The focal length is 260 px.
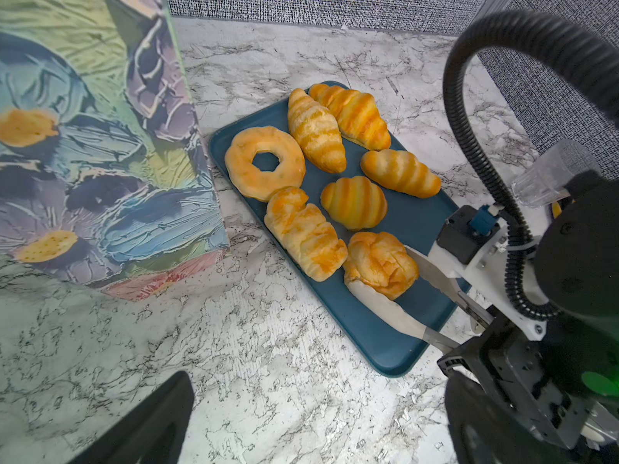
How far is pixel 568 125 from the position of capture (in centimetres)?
53.3

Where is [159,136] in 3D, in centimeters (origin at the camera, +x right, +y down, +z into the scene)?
(-7.6, -4.5, 13.4)

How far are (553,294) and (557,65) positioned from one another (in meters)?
0.097

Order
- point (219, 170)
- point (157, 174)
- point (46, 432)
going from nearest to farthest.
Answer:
point (157, 174) < point (46, 432) < point (219, 170)

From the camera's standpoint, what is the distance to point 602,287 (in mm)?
100

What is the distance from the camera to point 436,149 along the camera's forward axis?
1.531 ft

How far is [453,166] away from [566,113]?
1.043 ft

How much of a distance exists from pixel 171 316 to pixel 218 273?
63 mm

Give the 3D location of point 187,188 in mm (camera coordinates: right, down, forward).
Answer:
(-81, -27, 176)

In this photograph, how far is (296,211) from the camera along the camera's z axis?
0.304m

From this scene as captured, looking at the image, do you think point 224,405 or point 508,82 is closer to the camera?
point 224,405

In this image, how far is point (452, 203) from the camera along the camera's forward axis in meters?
0.409

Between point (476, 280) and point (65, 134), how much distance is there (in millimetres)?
249

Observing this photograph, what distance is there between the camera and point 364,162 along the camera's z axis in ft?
1.261

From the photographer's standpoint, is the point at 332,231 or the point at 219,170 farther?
the point at 219,170

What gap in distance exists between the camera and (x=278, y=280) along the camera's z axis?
31.7 cm

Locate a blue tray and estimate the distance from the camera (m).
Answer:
[383,337], 0.314 m

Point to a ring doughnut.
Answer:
[264,166]

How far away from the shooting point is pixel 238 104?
40.6 cm
